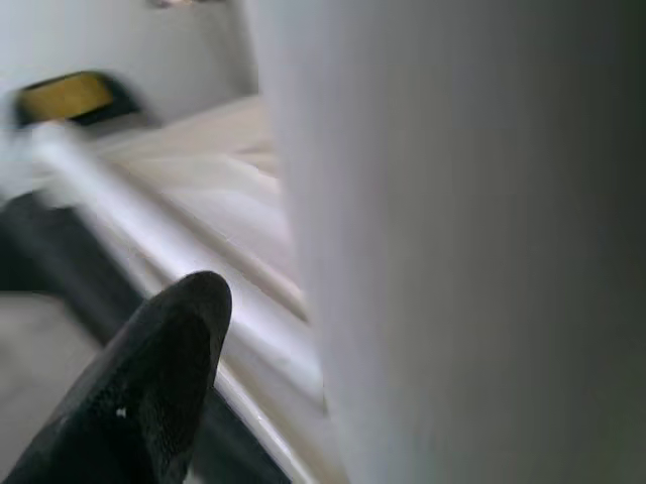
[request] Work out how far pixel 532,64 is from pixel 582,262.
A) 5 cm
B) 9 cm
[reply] A
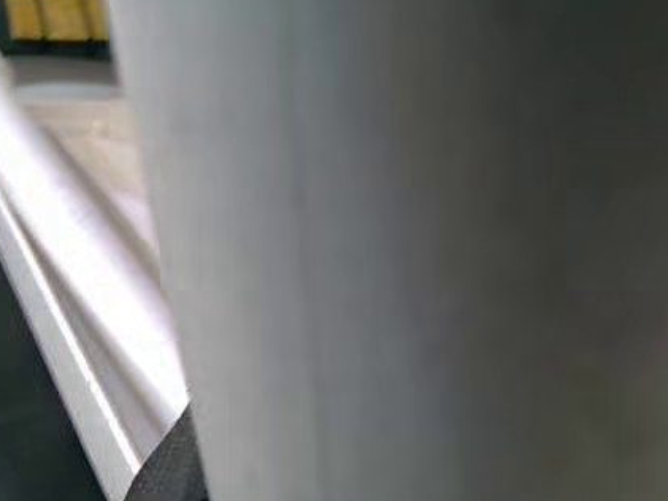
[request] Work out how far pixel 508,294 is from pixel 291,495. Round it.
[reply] 3 cm
